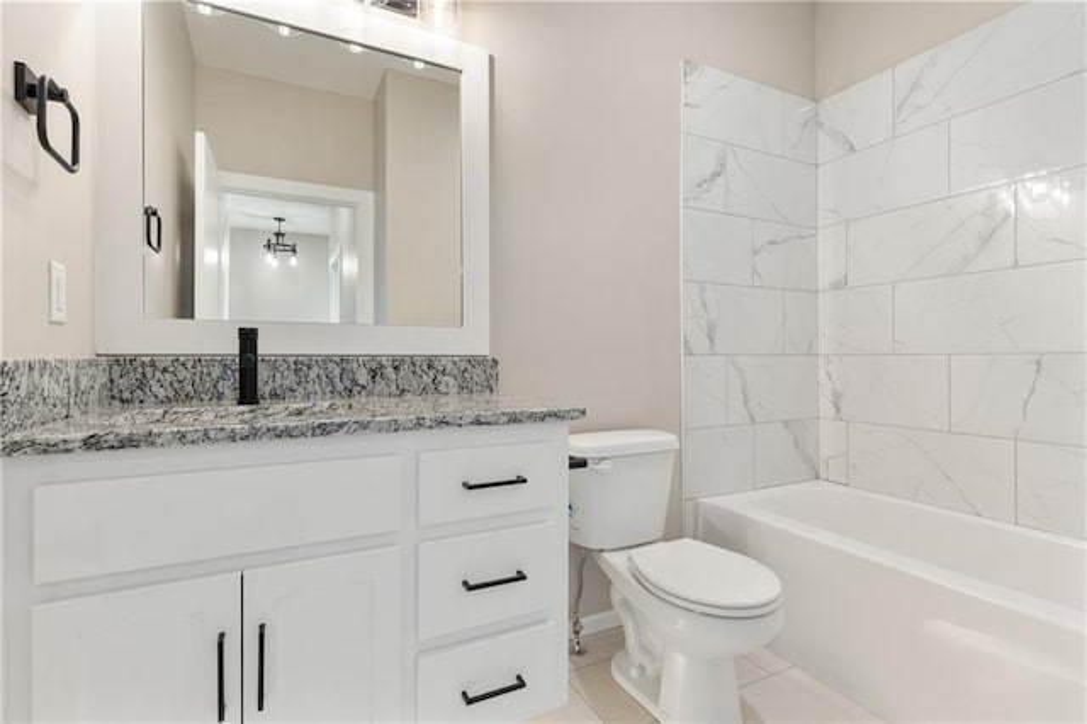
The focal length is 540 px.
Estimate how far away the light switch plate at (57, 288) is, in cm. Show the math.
Opposite edges: (57, 261), (58, 324)
Actual size ≈ 11.9 cm
Apparent size = √((58 - 57)² + (324 - 261)²) = 63 px
Distance = focal length × actual size / apparent size = 540 × 11.9 / 63 = 102.0 cm
